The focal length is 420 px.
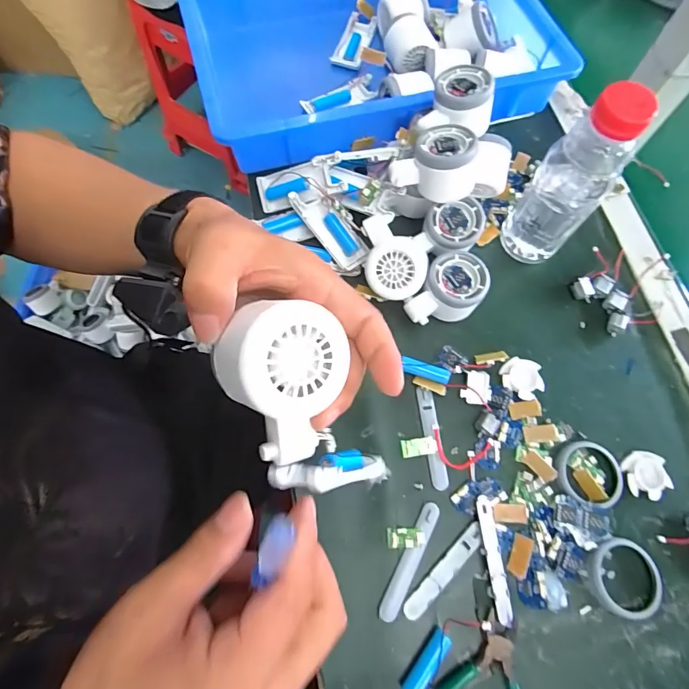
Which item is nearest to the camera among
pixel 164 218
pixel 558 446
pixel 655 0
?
pixel 164 218

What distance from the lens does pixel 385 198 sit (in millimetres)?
444

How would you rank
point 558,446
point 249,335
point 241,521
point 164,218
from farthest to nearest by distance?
point 558,446, point 164,218, point 241,521, point 249,335

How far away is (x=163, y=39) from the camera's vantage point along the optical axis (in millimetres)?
997

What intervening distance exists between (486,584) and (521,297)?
280 mm

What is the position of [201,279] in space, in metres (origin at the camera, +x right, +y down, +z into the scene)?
(-0.069, -0.032, 0.205)

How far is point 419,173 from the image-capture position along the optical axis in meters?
0.396

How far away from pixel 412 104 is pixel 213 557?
44.5 cm

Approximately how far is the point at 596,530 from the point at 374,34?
64.9cm

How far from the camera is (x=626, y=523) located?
384mm

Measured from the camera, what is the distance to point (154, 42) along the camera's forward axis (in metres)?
1.012

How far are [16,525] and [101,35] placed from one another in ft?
4.882

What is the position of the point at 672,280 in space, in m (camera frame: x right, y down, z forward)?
(0.366, -0.072, 0.447)

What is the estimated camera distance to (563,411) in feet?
1.352

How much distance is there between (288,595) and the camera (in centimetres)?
20.1

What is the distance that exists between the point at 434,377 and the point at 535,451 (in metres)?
0.116

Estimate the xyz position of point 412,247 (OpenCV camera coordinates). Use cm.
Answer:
(7.0, -9.9, 41.6)

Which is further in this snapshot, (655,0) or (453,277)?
(655,0)

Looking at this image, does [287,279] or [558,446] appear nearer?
[287,279]

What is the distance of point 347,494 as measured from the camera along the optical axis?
0.388 m

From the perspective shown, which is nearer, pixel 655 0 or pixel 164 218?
pixel 164 218

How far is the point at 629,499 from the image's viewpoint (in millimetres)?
387

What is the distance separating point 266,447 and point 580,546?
1.006 feet
